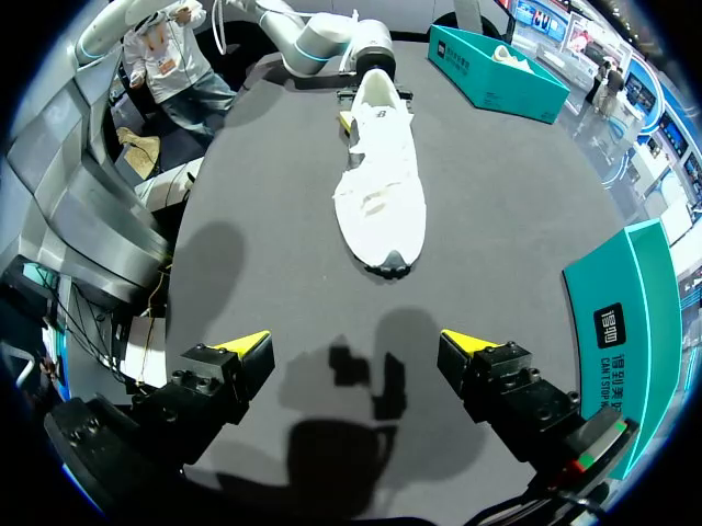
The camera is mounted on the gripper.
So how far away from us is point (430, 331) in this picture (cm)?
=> ~24 cm
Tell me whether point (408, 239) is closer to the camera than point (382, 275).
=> Yes
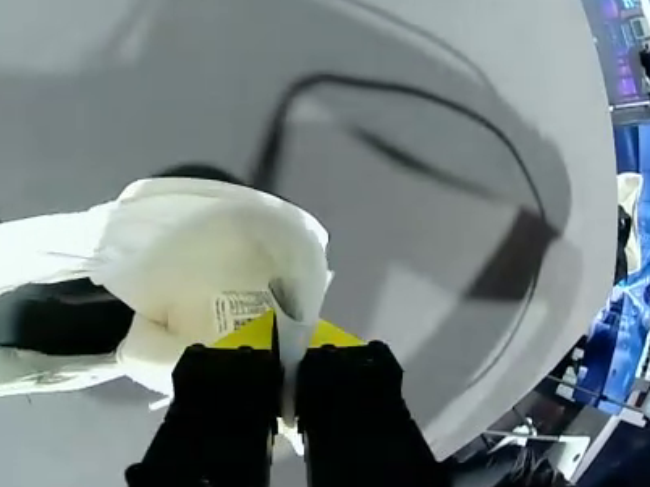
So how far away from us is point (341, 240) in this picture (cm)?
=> ~24 cm
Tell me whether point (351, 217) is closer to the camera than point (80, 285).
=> No
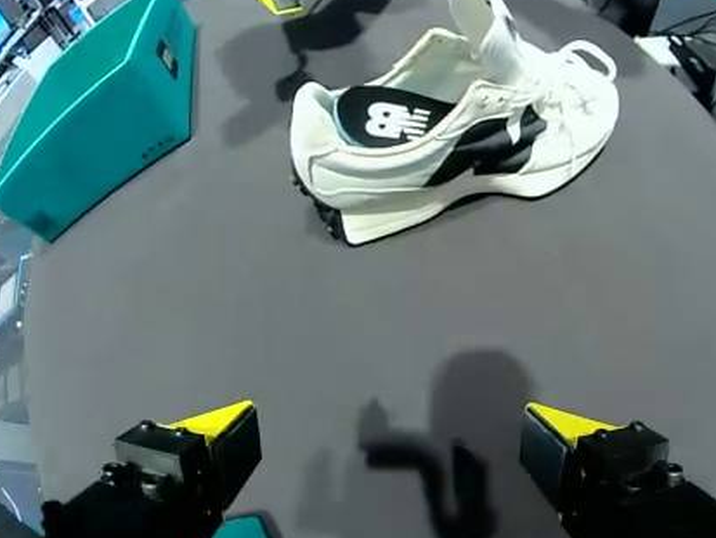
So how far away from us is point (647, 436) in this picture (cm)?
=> ~6 cm
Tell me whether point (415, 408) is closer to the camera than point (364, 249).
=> Yes
